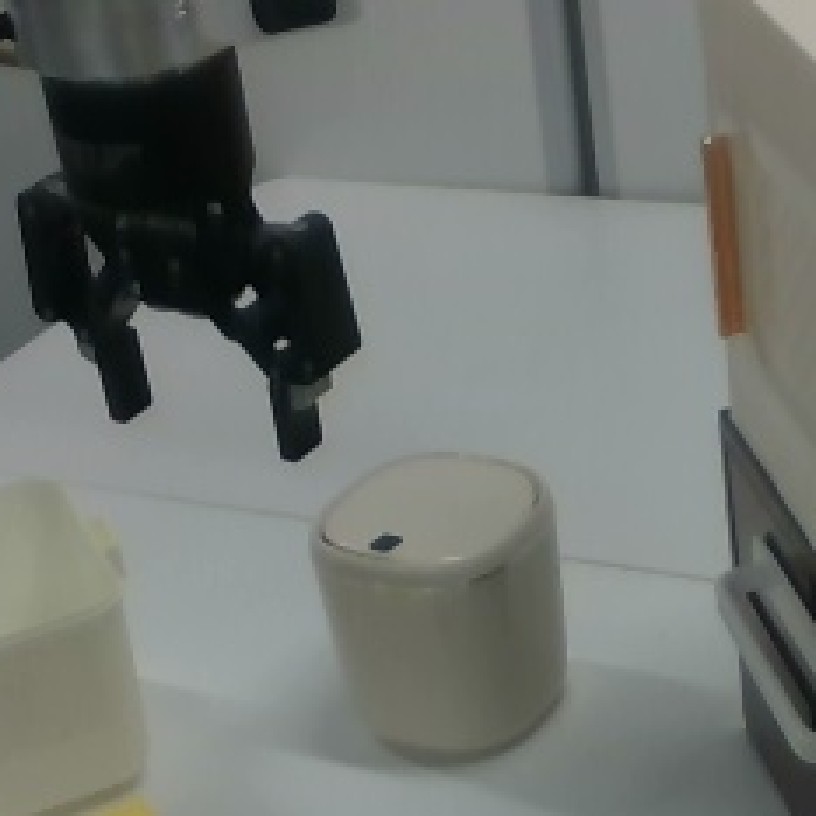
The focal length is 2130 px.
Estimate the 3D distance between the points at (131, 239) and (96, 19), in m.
0.108
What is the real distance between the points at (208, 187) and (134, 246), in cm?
5.2
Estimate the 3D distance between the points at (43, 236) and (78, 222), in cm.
1.6
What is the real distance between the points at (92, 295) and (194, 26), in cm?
14.0
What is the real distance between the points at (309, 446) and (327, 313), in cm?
5.8
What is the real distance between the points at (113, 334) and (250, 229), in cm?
10.5
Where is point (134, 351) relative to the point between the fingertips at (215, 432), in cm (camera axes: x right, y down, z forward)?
-3.6, -3.6, 1.0
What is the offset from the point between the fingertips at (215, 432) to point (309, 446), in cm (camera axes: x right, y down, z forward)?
4.3, 0.9, -3.3
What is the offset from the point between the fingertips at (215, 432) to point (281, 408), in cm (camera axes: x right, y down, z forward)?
3.3, -0.5, -4.5
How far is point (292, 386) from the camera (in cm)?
85.6
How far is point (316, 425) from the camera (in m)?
0.874
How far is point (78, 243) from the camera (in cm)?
89.1
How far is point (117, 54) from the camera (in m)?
0.766
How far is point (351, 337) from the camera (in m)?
0.847
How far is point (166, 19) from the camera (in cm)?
76.4
